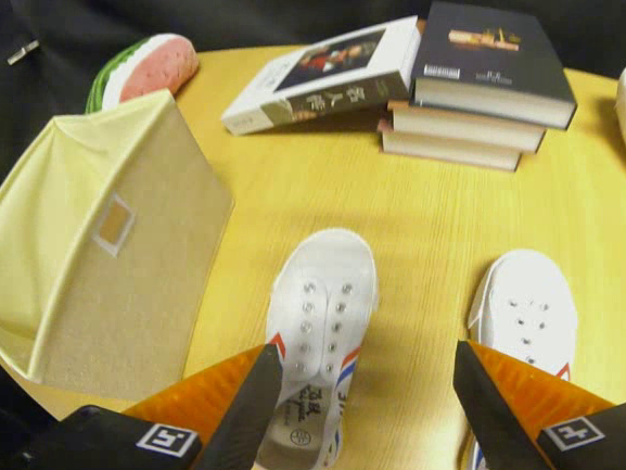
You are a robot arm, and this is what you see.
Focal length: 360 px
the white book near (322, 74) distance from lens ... 390 millimeters
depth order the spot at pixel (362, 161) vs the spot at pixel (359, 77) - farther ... The spot at pixel (362, 161)
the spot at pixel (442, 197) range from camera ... 364 millimeters
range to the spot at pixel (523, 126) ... 303 millimeters
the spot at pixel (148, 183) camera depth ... 271 millimeters
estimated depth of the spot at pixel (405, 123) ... 361 millimeters
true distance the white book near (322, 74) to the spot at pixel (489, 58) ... 198 millimeters
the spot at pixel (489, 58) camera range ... 307 millimeters
